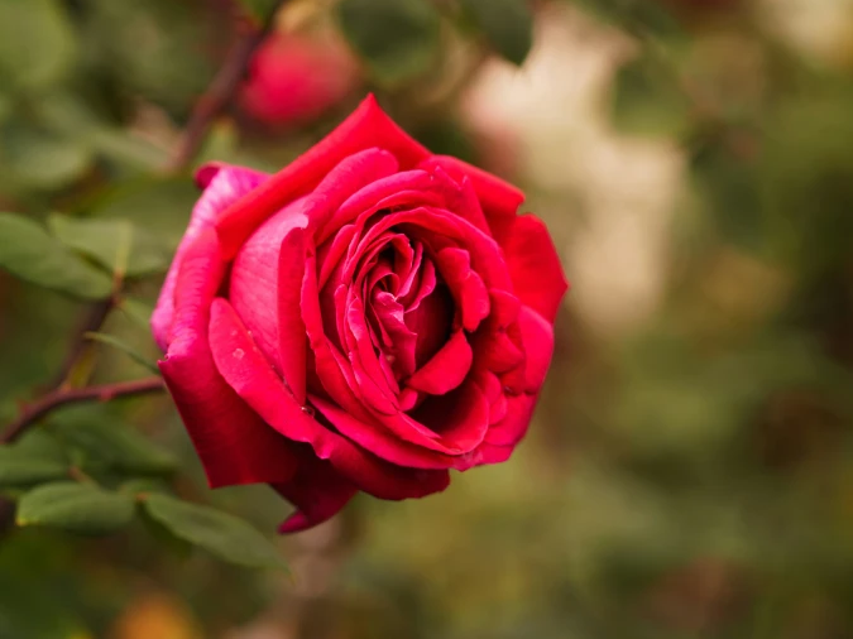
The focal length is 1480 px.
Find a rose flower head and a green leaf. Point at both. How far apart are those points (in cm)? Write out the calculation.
Rose flower head: at (356, 321), depth ≈ 30.7 cm
Green leaf: at (215, 532), depth ≈ 34.5 cm
Offset across the image ≈ 6.2 cm
Depth offset = 34.5 - 30.7 = 3.8 cm
Straight-line distance = √(offset across the image² + depth offset²) = √(6.2² + 3.8²) = 7.3 cm
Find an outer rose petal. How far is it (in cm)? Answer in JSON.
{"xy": [207, 389], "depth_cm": 31.0}
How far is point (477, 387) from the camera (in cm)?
32.5
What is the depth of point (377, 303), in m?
0.319
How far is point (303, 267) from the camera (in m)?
0.306
